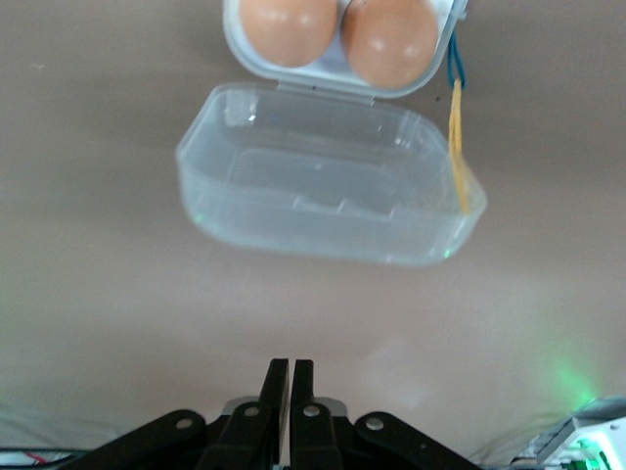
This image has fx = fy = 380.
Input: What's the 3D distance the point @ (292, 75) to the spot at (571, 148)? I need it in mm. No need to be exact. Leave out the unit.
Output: 194
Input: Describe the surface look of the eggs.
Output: The eggs are plain brown and smooth, with small bright highlights from the light.
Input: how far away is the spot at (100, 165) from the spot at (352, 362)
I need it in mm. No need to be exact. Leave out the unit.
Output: 314
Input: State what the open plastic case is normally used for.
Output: It is normally used to hold and protect eggs while storing or carrying them.
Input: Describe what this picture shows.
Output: A black gripper points toward an open clear plastic case holding two brown eggs, with blue and yellow bands beside it on a brownish-grey surface.
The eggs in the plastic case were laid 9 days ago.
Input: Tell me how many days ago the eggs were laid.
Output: 9 days ago
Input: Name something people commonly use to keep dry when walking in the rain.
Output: A raincoat
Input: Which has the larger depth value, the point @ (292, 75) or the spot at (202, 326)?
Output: spot at (202, 326)
